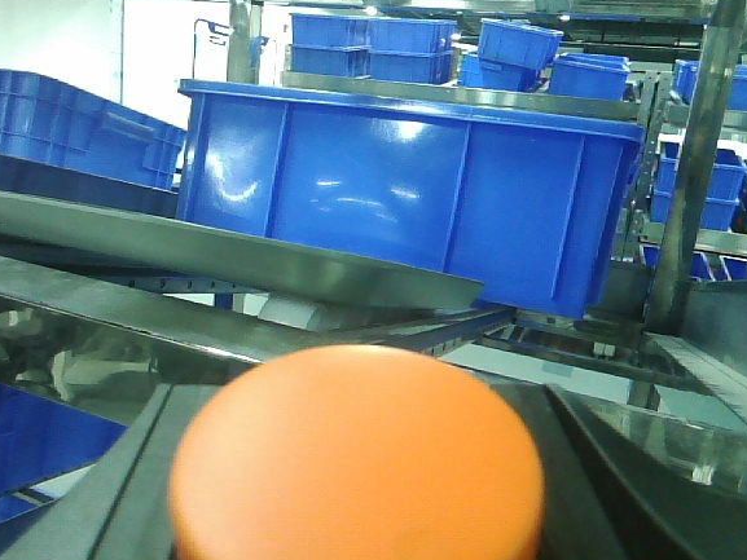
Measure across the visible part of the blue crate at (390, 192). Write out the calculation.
Physical size ≈ 43.6 cm
Endpoints: (186, 167), (613, 221)
Size in the image = √((613 − 186)² + (221 − 167)²) = 430 px
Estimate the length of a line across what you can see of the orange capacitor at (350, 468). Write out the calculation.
Physical size ≈ 4.3 cm
Endpoints: (174, 468), (540, 468)
Size in the image = 540 − 174 = 366 px
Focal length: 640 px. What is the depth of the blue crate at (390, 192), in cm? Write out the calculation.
Depth = focal length × physical size ÷ size in the image = 640 × 43.6 ÷ 430 = 64.9 cm
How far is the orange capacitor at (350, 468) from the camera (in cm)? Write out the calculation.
Depth = focal length × physical size ÷ size in the image = 640 × 4.3 ÷ 366 = 7.5 cm
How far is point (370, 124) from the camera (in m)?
0.625
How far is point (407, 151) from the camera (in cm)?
61.4
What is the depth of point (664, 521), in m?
0.074
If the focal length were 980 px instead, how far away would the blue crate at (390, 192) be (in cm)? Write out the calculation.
Depth = focal length × physical size ÷ size in the image = 980 × 43.6 ÷ 430 = 99.4 cm
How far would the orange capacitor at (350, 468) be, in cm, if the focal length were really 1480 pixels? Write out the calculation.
Depth = focal length × physical size ÷ size in the image = 1480 × 4.3 ÷ 366 = 17.4 cm
